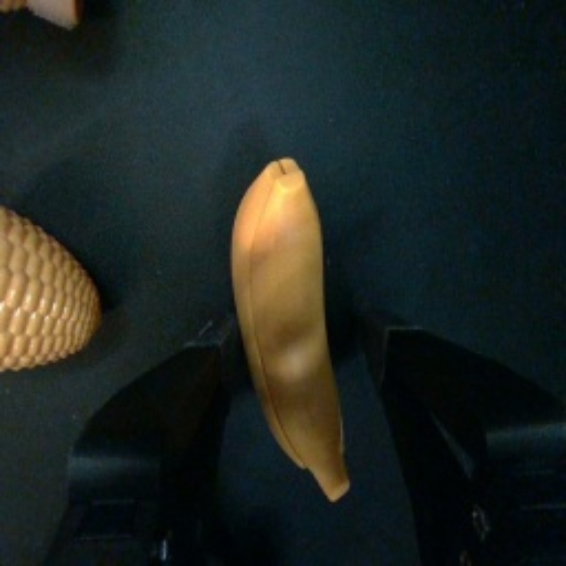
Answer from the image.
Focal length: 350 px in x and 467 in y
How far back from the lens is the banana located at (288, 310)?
11.8 centimetres

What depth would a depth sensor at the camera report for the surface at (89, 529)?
6.7 centimetres

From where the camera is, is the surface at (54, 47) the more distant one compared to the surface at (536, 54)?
No

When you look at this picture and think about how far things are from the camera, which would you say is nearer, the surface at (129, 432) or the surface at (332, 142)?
The surface at (129, 432)

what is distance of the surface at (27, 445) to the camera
13.5 centimetres

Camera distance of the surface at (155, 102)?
13.0 centimetres

